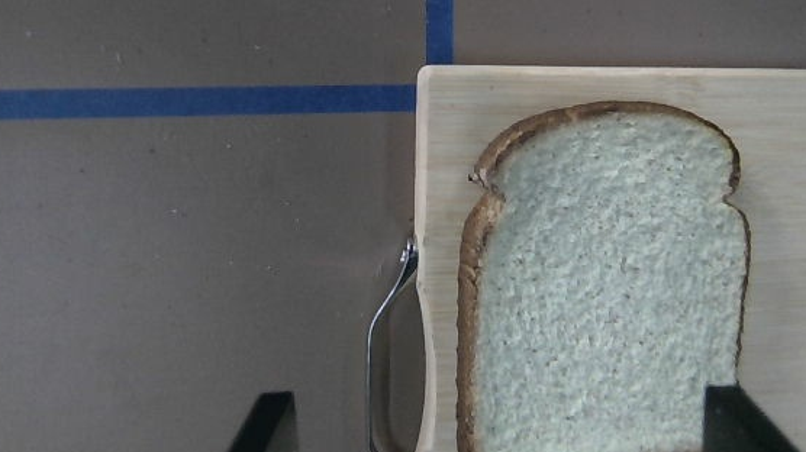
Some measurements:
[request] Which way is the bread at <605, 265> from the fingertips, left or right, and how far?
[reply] 4.4 centimeters right
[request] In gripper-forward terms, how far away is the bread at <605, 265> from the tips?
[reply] 7.9 centimeters
